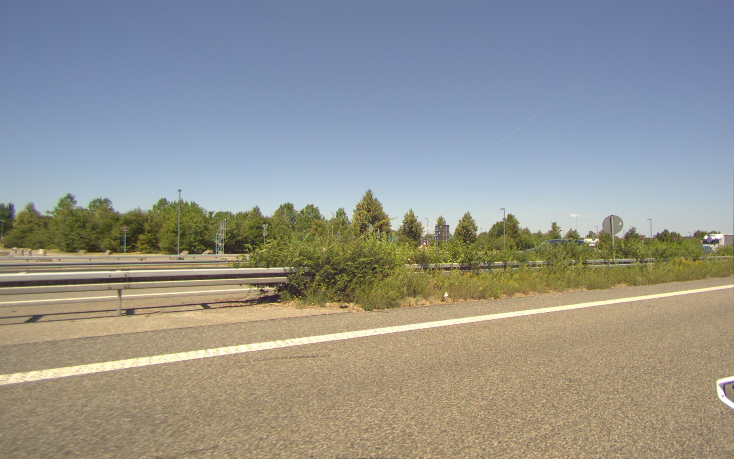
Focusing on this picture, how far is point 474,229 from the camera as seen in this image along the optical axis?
71309 millimetres

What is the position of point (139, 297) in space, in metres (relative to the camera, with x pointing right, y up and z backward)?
(-5.04, -1.38, -8.23)

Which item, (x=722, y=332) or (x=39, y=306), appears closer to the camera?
(x=722, y=332)

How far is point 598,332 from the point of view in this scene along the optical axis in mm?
5811

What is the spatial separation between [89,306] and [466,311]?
7255mm

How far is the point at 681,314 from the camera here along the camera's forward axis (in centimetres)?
723

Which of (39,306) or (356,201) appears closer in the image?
(39,306)

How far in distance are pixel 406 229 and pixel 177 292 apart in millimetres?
50937

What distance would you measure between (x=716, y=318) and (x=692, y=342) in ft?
7.71

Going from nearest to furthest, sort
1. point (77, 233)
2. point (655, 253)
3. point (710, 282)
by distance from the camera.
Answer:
point (710, 282) < point (655, 253) < point (77, 233)

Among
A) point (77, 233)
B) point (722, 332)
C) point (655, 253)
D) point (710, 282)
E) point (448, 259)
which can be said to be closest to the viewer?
point (722, 332)

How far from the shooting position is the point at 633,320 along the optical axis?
22.0 feet

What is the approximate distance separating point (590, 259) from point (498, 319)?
29.7 ft

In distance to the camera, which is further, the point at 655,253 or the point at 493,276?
the point at 655,253

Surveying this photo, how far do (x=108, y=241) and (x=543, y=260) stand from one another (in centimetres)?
4430

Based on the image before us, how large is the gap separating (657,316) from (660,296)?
10.2 ft

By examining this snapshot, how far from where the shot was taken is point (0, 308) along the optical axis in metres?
6.79

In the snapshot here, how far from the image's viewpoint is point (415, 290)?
8.58 metres

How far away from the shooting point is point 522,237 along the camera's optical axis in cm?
7387

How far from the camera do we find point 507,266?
10.8 meters

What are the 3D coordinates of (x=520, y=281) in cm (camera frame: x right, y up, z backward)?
(400, -125, -999)

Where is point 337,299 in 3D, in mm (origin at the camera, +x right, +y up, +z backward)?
(-653, -1311, -7664)

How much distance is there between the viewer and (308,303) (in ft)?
24.8
